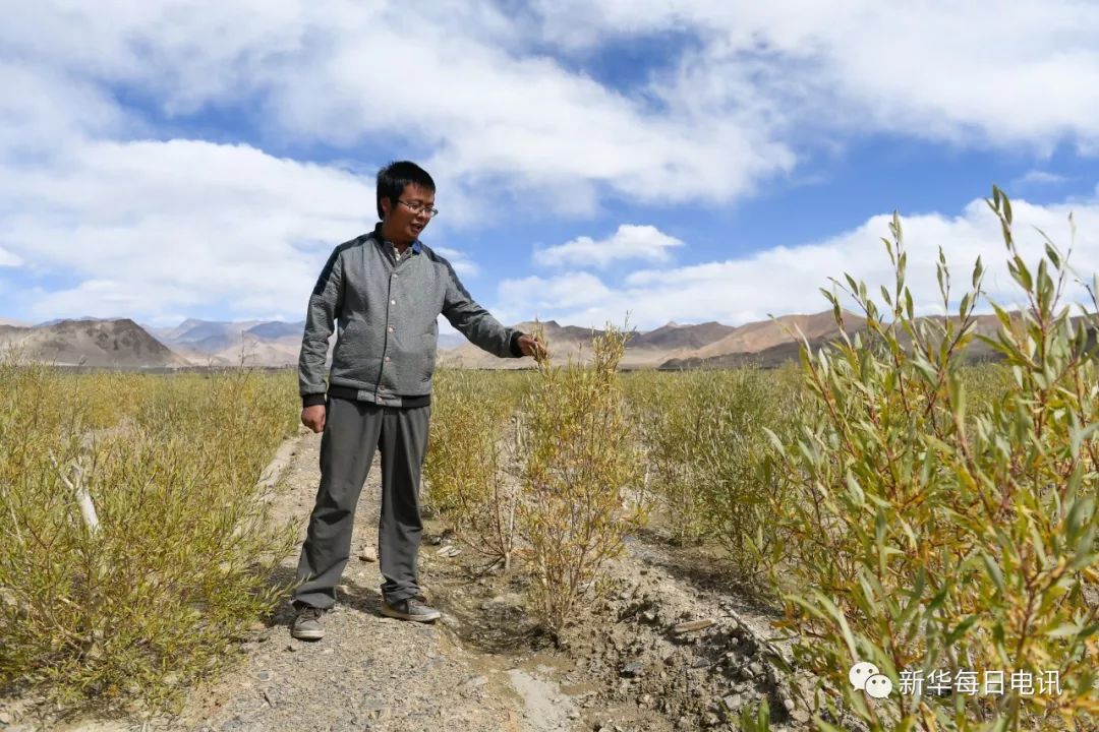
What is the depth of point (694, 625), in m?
3.318
